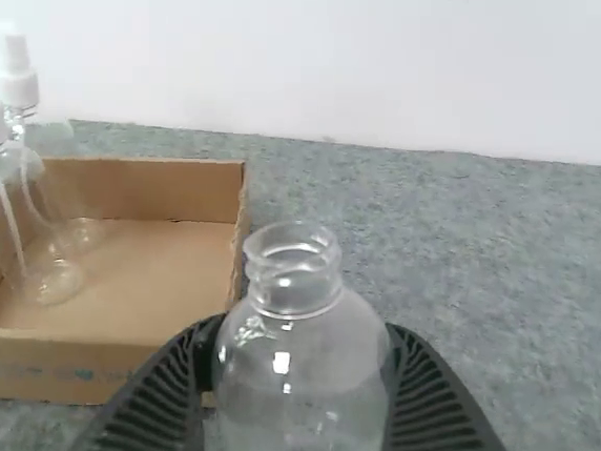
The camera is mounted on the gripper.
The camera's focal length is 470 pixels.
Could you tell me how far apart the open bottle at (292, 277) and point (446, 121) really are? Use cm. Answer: 42.2 cm
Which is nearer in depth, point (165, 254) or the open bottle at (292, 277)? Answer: The open bottle at (292, 277)
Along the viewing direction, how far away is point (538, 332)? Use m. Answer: 0.281 m
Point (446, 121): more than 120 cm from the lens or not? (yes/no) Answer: No
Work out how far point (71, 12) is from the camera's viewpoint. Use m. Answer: 0.462 m
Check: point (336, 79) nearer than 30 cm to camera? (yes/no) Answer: No
